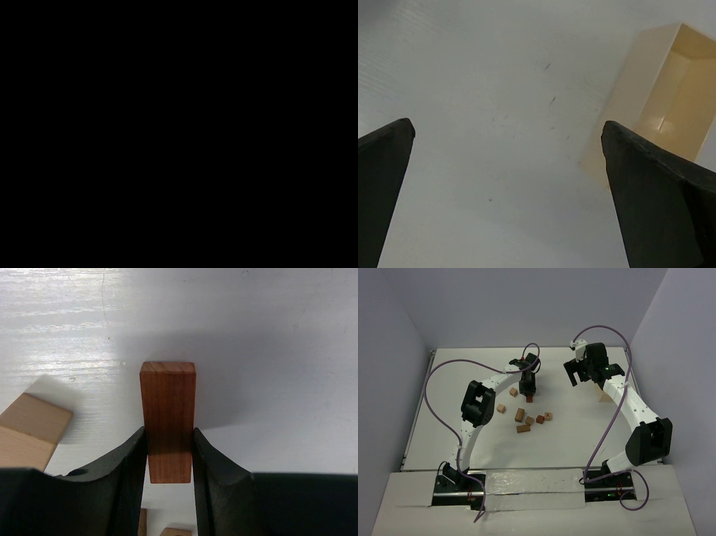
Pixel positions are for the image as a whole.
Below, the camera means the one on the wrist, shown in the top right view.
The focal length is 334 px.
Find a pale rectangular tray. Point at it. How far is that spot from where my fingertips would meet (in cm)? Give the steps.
Where the fingertips would meet: pixel (506, 127), depth ≈ 14.9 cm
Pale rectangular tray: pixel (674, 96), depth ≈ 36.9 cm
Ahead = object depth − fingertip depth = 36.9 − 14.9 = 22.0 cm
Right of the fingertips ≈ 18.0 cm
Down from the fingertips ≈ -0.7 cm
Straight-line distance = √(ahead² + right² + down²) = √(22.0² + 18.0² + (-0.7)²) = 28.4 cm
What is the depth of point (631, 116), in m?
0.31
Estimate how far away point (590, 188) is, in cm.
36.5
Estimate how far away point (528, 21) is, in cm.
34.3
